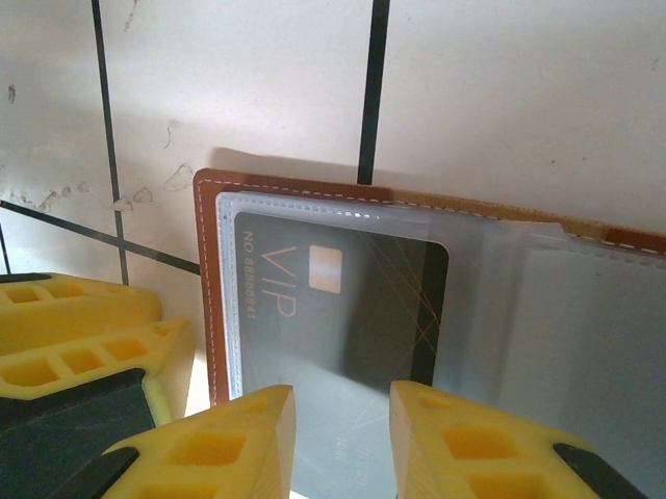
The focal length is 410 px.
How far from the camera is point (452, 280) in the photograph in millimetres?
87

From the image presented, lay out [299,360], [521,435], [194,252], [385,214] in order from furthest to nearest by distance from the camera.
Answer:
[194,252] → [299,360] → [385,214] → [521,435]

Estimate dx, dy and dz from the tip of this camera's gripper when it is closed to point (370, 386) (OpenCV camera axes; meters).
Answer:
(0.008, -0.001, 0.010)

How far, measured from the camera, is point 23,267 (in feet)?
0.674

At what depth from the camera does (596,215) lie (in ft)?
0.254

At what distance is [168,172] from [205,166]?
0.057 ft

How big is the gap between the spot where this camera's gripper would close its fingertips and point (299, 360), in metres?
0.022

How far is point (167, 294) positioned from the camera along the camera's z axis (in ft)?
0.496

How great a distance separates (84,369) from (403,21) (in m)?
0.116

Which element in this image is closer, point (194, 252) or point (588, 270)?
point (588, 270)

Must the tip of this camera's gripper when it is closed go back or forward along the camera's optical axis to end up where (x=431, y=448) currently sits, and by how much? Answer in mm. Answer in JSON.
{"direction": "back", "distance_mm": 31}

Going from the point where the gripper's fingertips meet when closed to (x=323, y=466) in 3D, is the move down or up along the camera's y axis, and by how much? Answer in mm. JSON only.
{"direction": "down", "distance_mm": 27}

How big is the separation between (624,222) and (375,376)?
62mm

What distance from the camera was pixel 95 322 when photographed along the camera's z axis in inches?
5.38

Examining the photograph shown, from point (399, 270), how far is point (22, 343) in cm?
11.4

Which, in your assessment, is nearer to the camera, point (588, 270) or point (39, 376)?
point (588, 270)

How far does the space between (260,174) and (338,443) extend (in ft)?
0.255

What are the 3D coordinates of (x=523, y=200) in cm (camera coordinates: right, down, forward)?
(3.9, -1.1, 8.3)

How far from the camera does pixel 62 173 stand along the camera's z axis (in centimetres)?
16.5

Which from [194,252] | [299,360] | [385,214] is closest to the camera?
[385,214]

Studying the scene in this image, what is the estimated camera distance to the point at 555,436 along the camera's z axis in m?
0.064

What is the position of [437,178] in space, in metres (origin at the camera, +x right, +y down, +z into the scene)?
(0.023, -0.017, 0.091)

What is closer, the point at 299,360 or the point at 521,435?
the point at 521,435

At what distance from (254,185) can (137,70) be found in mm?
57

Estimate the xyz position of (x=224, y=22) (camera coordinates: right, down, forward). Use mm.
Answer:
(-29, -61, 108)

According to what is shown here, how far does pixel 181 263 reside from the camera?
0.142 meters

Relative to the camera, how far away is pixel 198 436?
0.229ft
